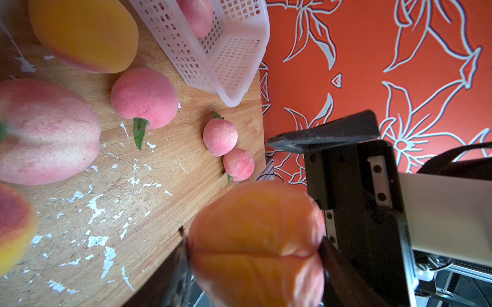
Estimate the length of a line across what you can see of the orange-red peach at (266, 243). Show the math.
Real size ≈ 6.0 cm
Edges: (188, 243), (320, 243)
Size in the image = 320 - 188 = 132 px
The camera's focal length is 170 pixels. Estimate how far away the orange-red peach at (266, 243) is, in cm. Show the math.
Distance = focal length · real size / size in the image = 170 · 6.0 / 132 = 7.7 cm
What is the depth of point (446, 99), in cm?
47.9
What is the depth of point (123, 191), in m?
0.246
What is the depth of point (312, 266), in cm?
7.0
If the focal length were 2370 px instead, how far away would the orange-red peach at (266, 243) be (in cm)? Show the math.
Distance = focal length · real size / size in the image = 2370 · 6.0 / 132 = 107.7 cm
